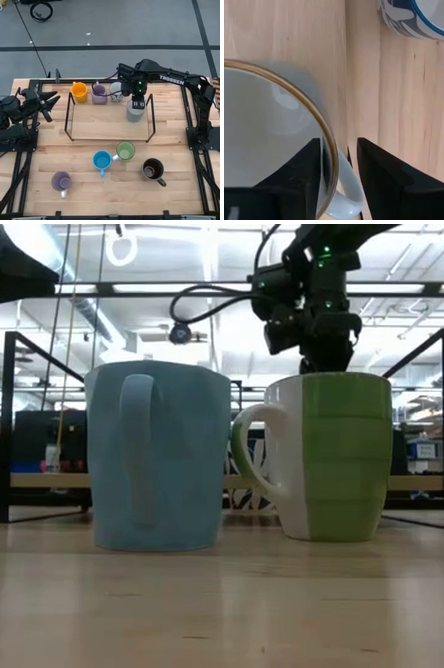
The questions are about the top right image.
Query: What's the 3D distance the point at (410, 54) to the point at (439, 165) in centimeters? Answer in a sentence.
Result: The estimated distance from the point at (439, 165) to the point at (410, 54) is 17.1 cm.
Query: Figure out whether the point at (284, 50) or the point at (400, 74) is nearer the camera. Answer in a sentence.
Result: Of the point at (400, 74) and the point at (284, 50), the shallower in depth is the point at (284, 50).
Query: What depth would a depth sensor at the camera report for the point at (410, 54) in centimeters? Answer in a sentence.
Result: The point at (410, 54) lies at roughly 24.1 cm from the camera.
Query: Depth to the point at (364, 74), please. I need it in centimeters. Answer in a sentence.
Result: The distance between the lens and the point at (364, 74) is 24.4 cm.
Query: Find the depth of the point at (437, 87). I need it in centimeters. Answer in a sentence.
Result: The z-distance from the camera to the point at (437, 87) is 25.7 cm.
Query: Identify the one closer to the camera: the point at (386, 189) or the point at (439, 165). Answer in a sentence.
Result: Weighing the point at (386, 189) against the point at (439, 165) for camera distance, the nearer is the point at (386, 189).
